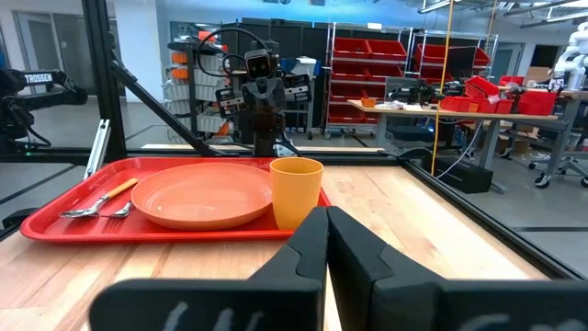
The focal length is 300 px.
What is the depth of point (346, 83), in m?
3.693
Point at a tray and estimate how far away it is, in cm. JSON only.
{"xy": [95, 231], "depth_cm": 42.2}
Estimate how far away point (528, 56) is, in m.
4.660
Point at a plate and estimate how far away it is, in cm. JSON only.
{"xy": [200, 197], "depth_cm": 52.6}
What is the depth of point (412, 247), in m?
0.429
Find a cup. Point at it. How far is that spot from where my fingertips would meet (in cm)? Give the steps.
Where the fingertips would meet: pixel (324, 217), depth ~ 10.9 cm
Cup: pixel (299, 205), depth ~ 41.4 cm
Forward = object depth - fingertip depth = 41.4 - 10.9 = 30.5 cm
Right of the fingertips ~ -0.5 cm
Down from the fingertips ~ 3.5 cm
Straight-line distance = sqrt(forward**2 + right**2 + down**2) = sqrt(30.5**2 + (-0.5)**2 + 3.5**2) = 30.7 cm
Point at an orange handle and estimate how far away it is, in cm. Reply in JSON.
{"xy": [121, 188], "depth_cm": 54.9}
